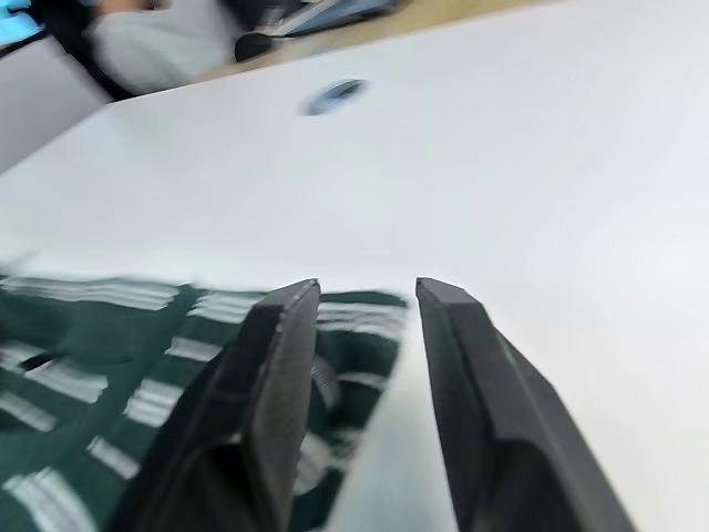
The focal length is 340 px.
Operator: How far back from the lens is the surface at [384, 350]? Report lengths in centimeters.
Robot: 11.4 centimeters
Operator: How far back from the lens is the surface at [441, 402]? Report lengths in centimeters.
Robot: 7.2 centimeters
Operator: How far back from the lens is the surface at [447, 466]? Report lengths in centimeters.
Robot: 7.0 centimeters
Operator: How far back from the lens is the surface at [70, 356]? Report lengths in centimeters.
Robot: 17.6 centimeters
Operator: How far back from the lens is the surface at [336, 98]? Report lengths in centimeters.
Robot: 31.9 centimeters
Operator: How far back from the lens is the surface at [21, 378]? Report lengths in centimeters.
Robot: 18.4 centimeters
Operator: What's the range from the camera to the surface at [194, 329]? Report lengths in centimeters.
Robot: 15.4 centimeters
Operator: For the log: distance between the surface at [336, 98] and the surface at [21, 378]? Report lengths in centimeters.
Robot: 31.3 centimeters
